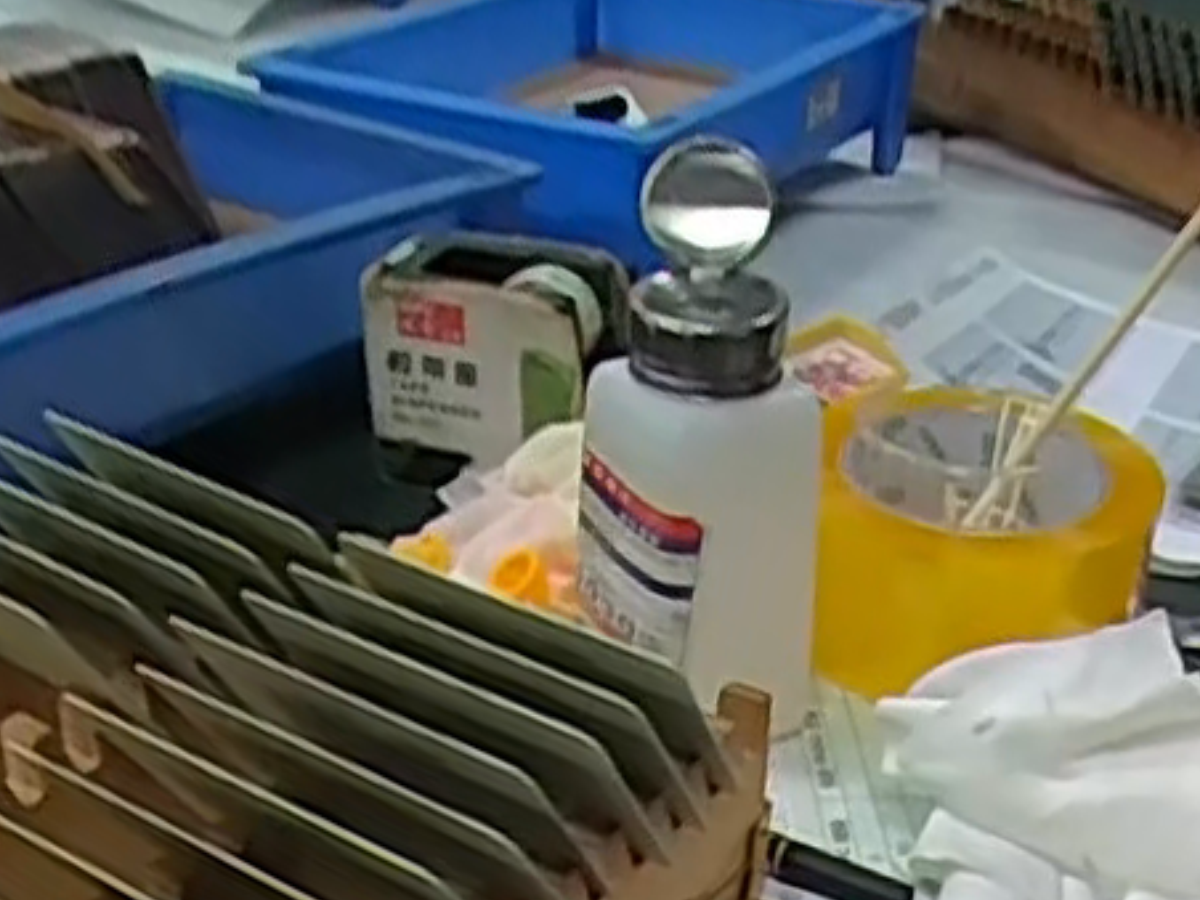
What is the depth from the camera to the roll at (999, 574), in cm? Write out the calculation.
Edge pixels: (818, 540), (1153, 540)
Real span across the line of sight ≈ 10.3 cm
Apparent span = 1153 − 818 = 335 px
Focal length ≈ 1710 px
Distance from the camera = focal length × real span / apparent span = 1710 × 10.3 / 335 = 52.6 cm
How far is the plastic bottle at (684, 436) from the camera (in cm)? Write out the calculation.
Edge pixels: (733, 142), (703, 704)
Real span across the line of sight ≈ 14.7 cm
Apparent span = √((733 − 703)² + (704 − 142)²) = 563 px
Distance from the camera = focal length × real span / apparent span = 1710 × 14.7 / 563 = 44.6 cm
